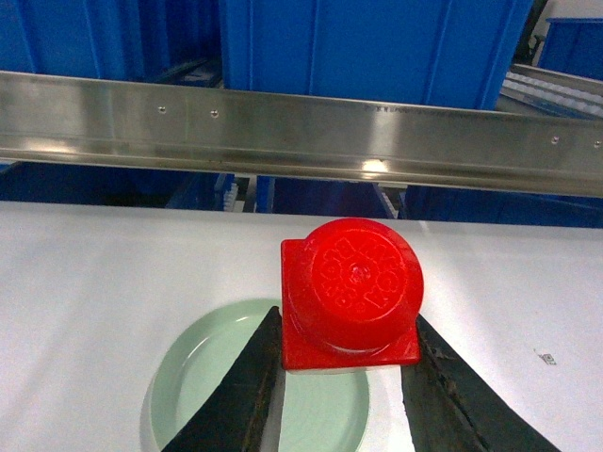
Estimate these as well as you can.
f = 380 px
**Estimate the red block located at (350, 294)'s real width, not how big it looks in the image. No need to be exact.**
3 centimeters

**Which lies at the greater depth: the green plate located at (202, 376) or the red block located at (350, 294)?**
the green plate

